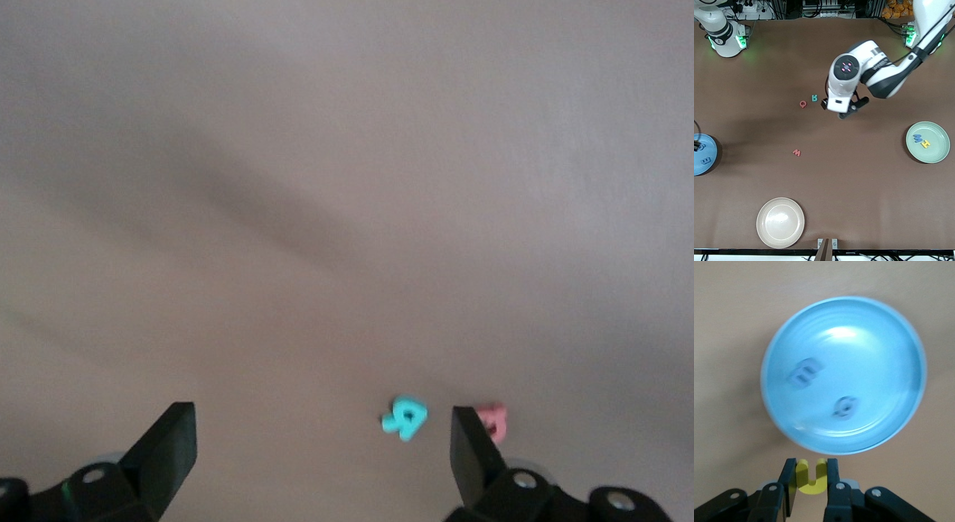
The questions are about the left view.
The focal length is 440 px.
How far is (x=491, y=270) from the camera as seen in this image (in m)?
0.302

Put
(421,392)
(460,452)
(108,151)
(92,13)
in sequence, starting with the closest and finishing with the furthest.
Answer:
(460,452), (92,13), (108,151), (421,392)

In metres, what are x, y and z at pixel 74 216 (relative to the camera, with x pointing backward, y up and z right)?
(-0.321, 0.033, -0.202)

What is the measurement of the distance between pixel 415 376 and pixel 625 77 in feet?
0.796

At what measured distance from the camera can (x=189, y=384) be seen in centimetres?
36.2

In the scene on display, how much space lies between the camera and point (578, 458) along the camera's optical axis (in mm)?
347

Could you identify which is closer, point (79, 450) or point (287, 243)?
point (287, 243)

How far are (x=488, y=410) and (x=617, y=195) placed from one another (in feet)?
0.594

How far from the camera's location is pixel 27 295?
1.146ft

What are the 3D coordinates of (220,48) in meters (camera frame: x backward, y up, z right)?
(-0.271, 0.133, -0.079)

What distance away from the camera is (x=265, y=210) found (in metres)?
0.304

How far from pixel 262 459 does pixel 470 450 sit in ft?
1.004

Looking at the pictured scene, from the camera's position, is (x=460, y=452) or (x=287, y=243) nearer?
(x=460, y=452)

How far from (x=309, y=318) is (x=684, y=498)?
1.110 feet

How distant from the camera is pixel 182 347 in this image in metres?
0.350

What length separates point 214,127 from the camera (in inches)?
11.36

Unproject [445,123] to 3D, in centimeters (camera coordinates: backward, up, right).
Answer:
(-27.3, 8.6, 6.2)

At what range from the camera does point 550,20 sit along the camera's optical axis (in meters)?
0.248

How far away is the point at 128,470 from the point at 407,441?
0.934 feet

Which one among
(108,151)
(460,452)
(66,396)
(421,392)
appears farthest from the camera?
(66,396)

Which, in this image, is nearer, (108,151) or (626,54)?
(626,54)

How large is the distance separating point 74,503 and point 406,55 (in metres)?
0.262

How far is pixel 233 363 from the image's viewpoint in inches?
13.79
